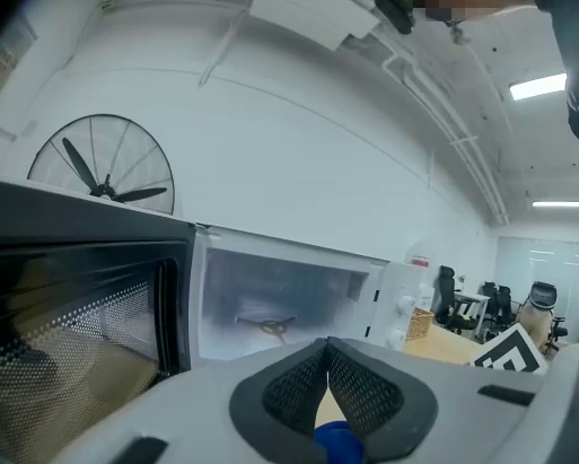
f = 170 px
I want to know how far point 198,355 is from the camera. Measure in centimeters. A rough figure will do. The camera is 22cm from point 198,355.
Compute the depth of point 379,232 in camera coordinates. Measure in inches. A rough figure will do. About 59in from the camera.
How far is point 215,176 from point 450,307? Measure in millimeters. Roughly 3258mm in a straight line.
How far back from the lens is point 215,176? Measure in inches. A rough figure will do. Estimated at 44in.
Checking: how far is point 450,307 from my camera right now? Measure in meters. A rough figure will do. It's about 1.68m away.
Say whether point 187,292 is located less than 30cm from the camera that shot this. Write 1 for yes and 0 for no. 1
